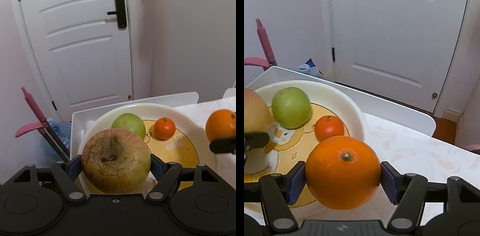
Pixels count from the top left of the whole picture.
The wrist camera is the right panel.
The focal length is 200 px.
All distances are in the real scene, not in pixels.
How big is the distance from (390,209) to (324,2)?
119.2 cm

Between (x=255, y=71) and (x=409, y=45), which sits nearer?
(x=255, y=71)

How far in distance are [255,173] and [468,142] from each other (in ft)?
3.207

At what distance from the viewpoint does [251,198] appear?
0.260ft

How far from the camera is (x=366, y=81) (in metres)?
1.399

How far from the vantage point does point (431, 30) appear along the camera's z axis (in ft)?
3.112

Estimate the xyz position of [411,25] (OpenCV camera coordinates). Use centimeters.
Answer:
(27.8, -49.4, 97.6)

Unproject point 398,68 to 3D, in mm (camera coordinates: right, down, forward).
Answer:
(230, -309, 1214)

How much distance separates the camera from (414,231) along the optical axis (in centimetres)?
5.7

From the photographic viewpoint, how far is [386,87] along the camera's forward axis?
1360 mm

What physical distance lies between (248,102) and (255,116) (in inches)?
0.69

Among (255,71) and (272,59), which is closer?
(272,59)

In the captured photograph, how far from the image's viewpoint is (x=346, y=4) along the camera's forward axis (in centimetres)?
103.0

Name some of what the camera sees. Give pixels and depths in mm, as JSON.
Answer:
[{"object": "green apple", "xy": [290, 107], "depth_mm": 229}, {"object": "tangerine", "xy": [329, 127], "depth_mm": 229}, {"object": "pale patterned cloth", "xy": [447, 156], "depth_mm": 245}, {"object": "bowl", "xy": [354, 111], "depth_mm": 250}]

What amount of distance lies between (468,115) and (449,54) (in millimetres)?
366

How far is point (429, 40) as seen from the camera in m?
0.996

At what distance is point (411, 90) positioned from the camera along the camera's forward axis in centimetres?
129.0

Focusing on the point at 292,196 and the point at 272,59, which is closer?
the point at 292,196
